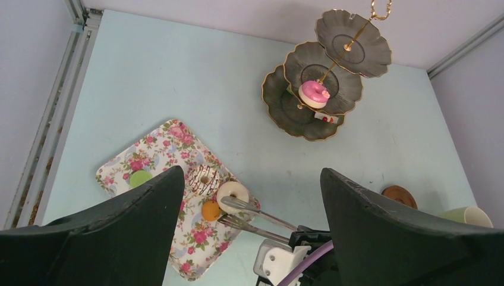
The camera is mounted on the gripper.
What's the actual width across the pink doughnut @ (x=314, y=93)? roughly 6.5 cm
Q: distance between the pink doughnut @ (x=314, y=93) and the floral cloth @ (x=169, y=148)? roughly 34.5 cm
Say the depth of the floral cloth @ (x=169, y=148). roughly 57.8 cm
